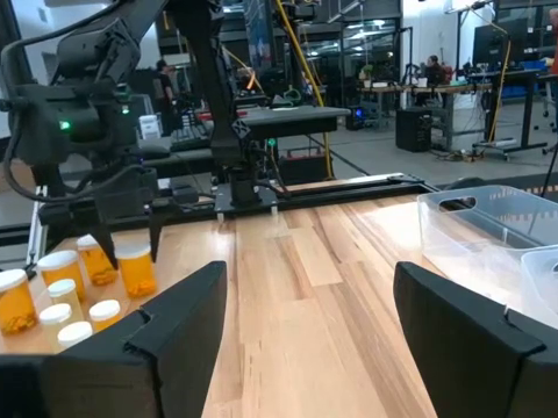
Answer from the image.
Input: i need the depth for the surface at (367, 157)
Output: Roughly 444.4 centimetres.
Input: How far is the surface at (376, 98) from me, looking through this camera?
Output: Roughly 504.8 centimetres.
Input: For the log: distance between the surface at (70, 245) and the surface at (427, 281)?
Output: Roughly 73.2 centimetres.
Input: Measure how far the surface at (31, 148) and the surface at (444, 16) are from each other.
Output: Roughly 534.8 centimetres.
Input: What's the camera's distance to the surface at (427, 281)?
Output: Roughly 9.0 centimetres.
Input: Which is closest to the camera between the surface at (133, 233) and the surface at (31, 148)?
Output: The surface at (31, 148).
